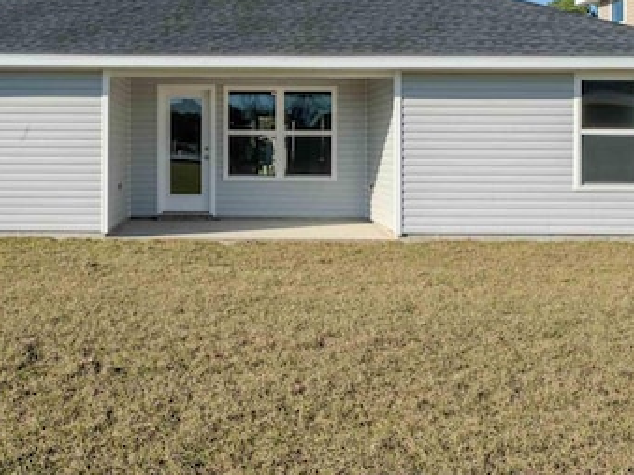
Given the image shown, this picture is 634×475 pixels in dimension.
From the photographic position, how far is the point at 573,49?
11151 millimetres

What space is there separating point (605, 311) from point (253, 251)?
4.27 m

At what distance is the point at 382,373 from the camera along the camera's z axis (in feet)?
17.0

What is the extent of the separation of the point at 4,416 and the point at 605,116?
954cm

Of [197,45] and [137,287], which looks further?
[197,45]

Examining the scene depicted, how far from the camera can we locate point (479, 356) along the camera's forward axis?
18.5 ft

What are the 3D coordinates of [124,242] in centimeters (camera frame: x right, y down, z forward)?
(-251, 6, 1065)

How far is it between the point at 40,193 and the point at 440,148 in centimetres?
540

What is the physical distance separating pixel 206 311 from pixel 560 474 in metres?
3.51

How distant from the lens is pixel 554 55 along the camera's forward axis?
11.0m

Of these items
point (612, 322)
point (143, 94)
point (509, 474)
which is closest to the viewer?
point (509, 474)

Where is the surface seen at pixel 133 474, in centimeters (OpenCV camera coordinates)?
(-79, 103, 354)

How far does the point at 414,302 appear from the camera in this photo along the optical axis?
7.32 m

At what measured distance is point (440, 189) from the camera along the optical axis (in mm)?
11461

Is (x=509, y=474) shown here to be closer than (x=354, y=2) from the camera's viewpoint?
Yes

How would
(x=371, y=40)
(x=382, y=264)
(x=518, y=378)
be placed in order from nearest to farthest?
(x=518, y=378)
(x=382, y=264)
(x=371, y=40)

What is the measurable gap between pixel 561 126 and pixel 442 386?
740 cm

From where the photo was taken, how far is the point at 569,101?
11.5 meters

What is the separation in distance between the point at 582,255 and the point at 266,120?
579 cm

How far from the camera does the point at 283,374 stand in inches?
199

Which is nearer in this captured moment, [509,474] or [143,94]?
[509,474]

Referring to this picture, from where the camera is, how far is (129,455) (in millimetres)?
3747

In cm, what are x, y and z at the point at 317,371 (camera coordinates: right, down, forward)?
(-1, 82, 516)
